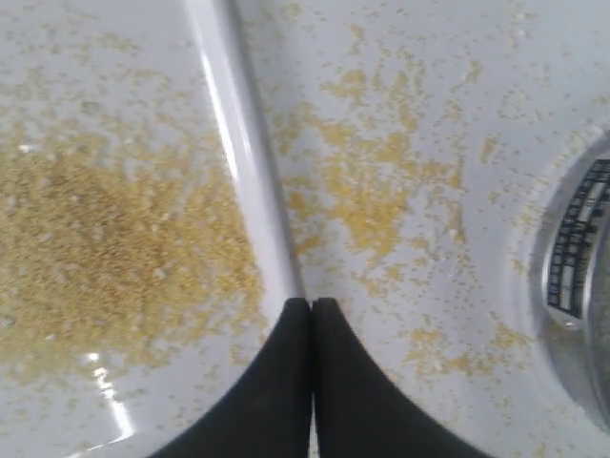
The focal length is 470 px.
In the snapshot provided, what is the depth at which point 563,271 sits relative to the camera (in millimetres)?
220

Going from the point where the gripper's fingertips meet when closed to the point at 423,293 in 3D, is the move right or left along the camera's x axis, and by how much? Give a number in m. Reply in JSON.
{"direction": "right", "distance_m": 0.060}

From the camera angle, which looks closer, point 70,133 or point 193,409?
point 70,133

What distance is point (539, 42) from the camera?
240 millimetres

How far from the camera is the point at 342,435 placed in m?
0.06

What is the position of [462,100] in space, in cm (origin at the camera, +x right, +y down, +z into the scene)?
(7.9, -5.4, 23.6)

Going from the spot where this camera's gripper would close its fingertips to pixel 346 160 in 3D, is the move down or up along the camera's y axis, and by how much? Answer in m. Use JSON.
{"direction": "up", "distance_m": 0.055}

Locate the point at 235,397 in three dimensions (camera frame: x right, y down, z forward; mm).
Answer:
(-11, 30, 74)

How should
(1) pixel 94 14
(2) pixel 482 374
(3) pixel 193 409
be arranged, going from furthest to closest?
(2) pixel 482 374 → (3) pixel 193 409 → (1) pixel 94 14

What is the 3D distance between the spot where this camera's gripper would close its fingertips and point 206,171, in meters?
0.12

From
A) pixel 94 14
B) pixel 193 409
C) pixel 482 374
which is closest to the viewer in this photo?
pixel 94 14

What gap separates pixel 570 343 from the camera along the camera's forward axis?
22.4 cm

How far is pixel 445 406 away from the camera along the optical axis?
0.25 metres

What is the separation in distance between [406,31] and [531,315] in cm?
16.0

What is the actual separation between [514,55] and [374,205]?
4.07 inches

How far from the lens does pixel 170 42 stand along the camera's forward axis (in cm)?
20.7

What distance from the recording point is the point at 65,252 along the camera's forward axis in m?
0.21

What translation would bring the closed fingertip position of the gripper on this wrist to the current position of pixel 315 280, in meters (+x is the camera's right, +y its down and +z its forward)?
(0.004, 0.004, 0.113)

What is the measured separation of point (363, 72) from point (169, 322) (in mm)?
150

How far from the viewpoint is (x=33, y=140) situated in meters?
0.20

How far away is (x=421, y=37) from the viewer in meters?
0.23

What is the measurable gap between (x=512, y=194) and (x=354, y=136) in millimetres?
90

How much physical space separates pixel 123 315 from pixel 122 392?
0.04 meters

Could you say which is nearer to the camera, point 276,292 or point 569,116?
point 276,292

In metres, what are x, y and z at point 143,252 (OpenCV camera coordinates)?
(-0.073, 0.020, 0.213)
